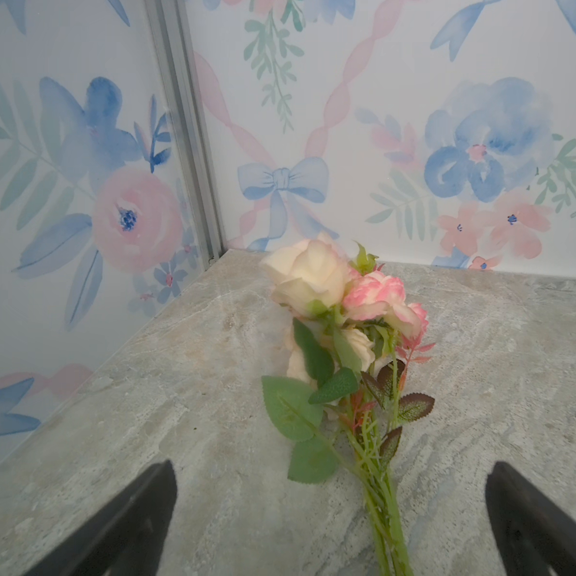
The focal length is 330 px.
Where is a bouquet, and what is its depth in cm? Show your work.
Pixel: (354, 337)
Edges: (265, 405), (433, 404)
Size in pixels = sqrt((433 - 265)**2 + (405 - 404)**2) = 168 px
Actual size ~ 11.8 cm
Depth = focal length * actual size / size in pixels = 330 * 11.8 / 168 = 23.2 cm
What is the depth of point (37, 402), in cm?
29.9
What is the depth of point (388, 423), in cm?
22.1
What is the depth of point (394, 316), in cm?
25.0
